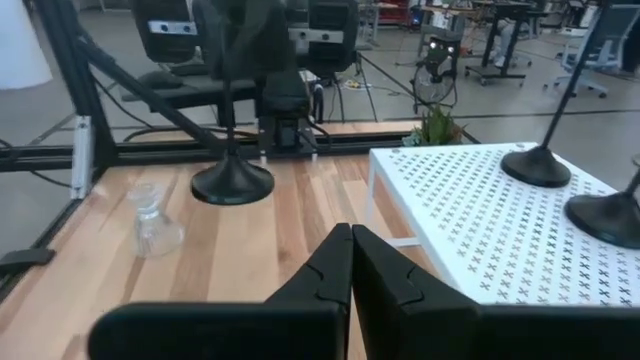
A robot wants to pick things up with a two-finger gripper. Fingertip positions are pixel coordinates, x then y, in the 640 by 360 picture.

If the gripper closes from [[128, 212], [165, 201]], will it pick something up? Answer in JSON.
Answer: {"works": true}

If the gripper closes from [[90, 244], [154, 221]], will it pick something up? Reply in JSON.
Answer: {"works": false, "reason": "misses"}

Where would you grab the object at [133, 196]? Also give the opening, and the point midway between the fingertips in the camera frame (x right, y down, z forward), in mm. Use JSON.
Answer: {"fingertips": [[119, 220], [174, 199]], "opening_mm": 73, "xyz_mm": [-235, 38, 443]}

